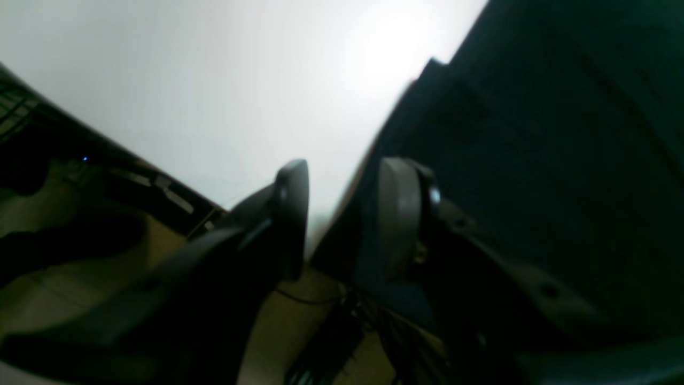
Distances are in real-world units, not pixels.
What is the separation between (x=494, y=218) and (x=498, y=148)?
0.043 m

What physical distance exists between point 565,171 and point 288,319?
2.824 feet

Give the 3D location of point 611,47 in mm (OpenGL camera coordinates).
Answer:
(175, 98, -190)

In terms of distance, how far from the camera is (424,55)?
16.9 cm

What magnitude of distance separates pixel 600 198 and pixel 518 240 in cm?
7.5

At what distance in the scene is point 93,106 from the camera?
0.146 meters

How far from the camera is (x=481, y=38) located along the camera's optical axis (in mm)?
174

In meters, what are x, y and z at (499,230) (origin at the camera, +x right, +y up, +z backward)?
(0.087, -0.020, -0.167)

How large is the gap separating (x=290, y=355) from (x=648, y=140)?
3.114 feet

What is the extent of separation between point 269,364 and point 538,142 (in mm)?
955

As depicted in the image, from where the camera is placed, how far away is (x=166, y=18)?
0.150 metres

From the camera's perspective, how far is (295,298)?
883mm

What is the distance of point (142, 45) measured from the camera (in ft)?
0.487

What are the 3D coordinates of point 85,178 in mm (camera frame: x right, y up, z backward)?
(-692, 45, -756)

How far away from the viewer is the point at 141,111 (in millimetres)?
149

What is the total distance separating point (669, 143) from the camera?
194 millimetres

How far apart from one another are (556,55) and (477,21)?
6.0cm

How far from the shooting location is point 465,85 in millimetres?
173
